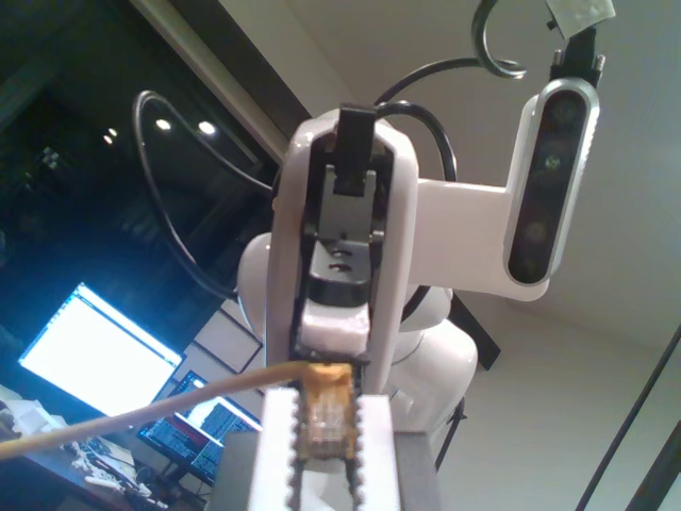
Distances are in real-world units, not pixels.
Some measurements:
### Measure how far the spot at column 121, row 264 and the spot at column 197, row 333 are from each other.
Estimated: 0.55 metres.

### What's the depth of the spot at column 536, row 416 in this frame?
Maybe 3.28 metres.

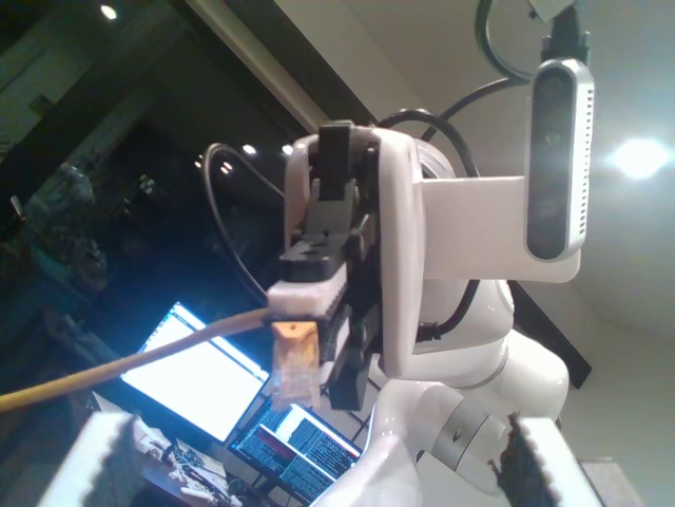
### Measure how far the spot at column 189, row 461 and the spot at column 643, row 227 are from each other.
Estimated: 2.11 metres.

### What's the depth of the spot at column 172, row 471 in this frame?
Maybe 2.18 metres.

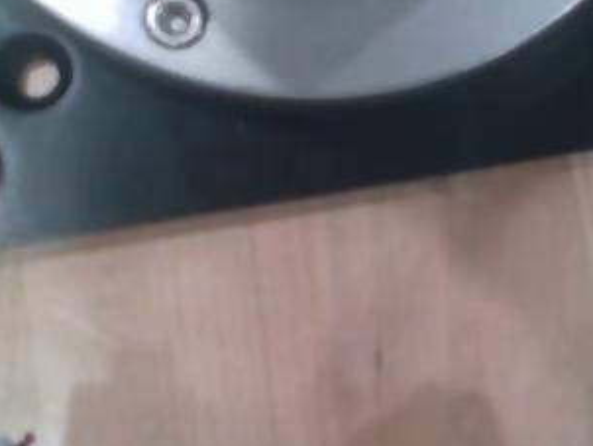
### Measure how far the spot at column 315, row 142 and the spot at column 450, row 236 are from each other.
Estimated: 0.03 metres.

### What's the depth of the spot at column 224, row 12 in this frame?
Maybe 0.16 metres.

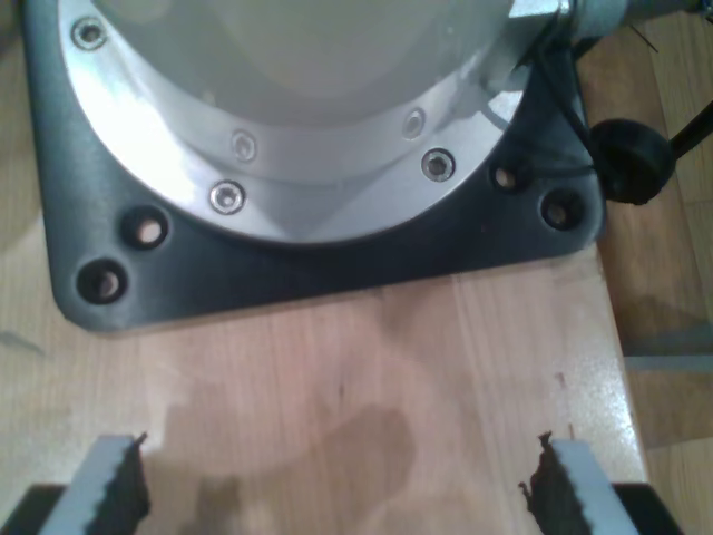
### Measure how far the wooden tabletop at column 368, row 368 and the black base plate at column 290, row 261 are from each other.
Estimated: 0.04 metres.

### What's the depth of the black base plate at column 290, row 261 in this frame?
Maybe 0.17 metres.

